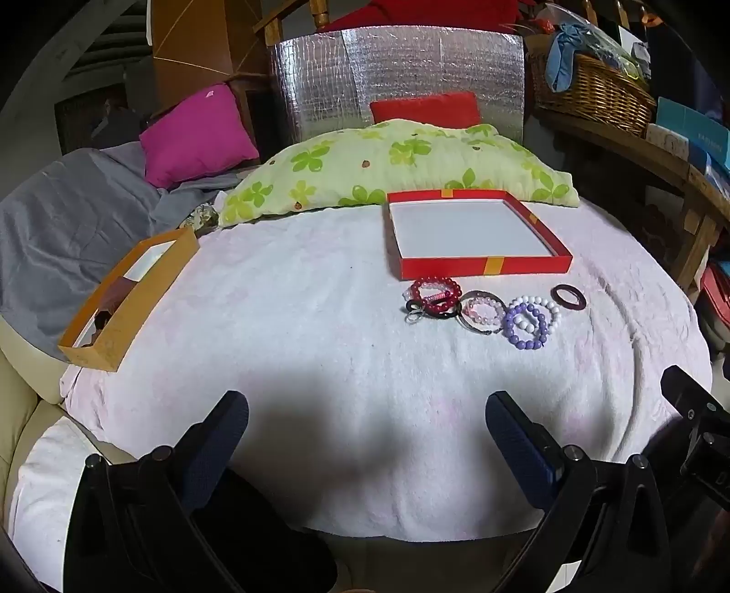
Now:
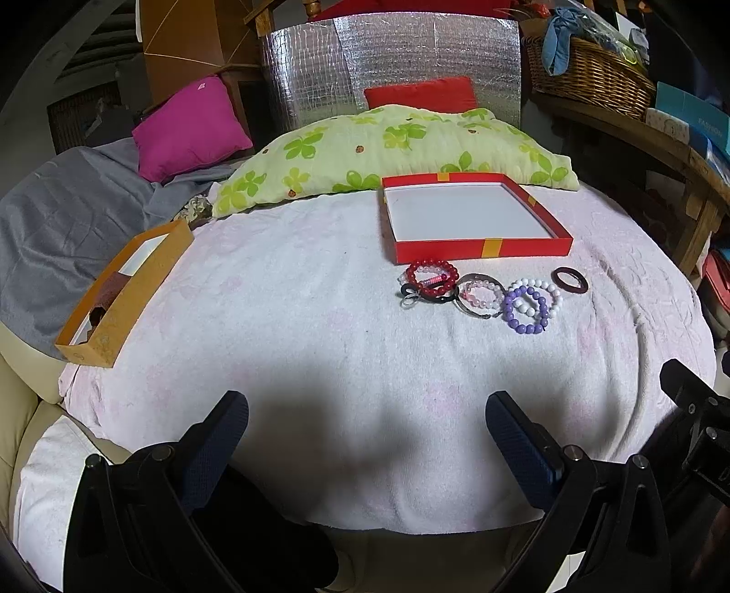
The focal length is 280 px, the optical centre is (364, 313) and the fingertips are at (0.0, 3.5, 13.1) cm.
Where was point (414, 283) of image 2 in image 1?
[418, 299]
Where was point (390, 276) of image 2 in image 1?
[395, 292]
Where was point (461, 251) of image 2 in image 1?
[464, 268]
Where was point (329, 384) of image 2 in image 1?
[335, 395]
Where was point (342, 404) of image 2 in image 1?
[349, 415]
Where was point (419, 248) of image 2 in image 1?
[424, 265]
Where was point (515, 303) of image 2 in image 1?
[516, 319]
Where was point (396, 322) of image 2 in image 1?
[400, 337]
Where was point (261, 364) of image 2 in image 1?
[268, 374]
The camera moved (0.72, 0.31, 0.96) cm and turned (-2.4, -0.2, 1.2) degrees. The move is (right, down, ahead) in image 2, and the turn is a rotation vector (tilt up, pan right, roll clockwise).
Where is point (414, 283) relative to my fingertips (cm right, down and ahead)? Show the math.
Match in image 1: (418, 299)
Lens distortion: small
Without the rotation = (418, 299) rotated by (2.4, 0.2, -1.2) degrees = (419, 286)
Parallax in x = 419 - 414 = 5 px, too small to triangulate
Depth: about 30.7 cm
Right of the camera = (x - centre x) * depth / focal length = (414 - 364) * 30.7 / 280 = 5.5 cm
Down from the camera = (y - centre y) * depth / focal length = (283 - 313) * 30.7 / 280 = -3.3 cm
From the fingertips = (right, down, depth) - fingertips = (5.5, -3.3, 30.7) - (0.0, 3.5, 13.1) = (5.5, -6.8, 17.6) cm
Between the fingers? no
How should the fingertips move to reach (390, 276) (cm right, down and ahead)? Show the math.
Match in image 1: (395, 292)
Lens distortion: small
Without the rotation = (395, 292) rotated by (2.4, 0.2, -1.2) degrees = (396, 279)
Parallax in x = 396 - 390 = 6 px, too small to triangulate
Depth: about 33.7 cm
Right of the camera = (x - centre x) * depth / focal length = (390 - 364) * 33.7 / 280 = 3.1 cm
Down from the camera = (y - centre y) * depth / focal length = (276 - 313) * 33.7 / 280 = -4.5 cm
From the fingertips = (right, down, depth) - fingertips = (3.1, -4.5, 33.7) - (0.0, 3.5, 13.1) = (3.1, -8.0, 20.6) cm
Between the fingers? no
